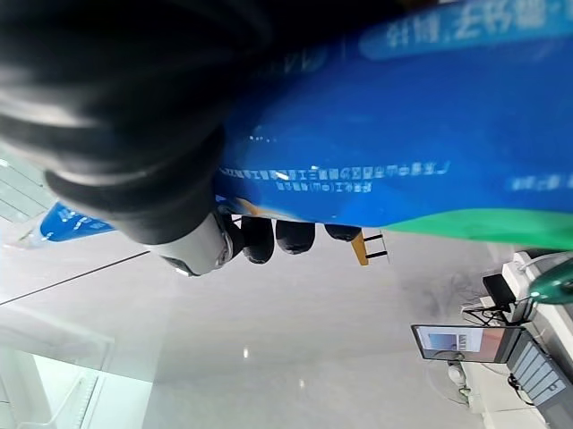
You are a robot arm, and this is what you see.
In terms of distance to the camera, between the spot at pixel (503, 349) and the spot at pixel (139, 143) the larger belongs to the spot at pixel (503, 349).
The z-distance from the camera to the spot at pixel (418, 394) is 46in.
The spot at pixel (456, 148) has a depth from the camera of 3in.
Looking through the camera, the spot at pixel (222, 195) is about 4in away.
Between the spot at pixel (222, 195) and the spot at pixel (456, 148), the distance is 3in.
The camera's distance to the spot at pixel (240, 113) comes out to 3in.
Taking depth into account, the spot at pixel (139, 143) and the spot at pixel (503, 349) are 38in apart.
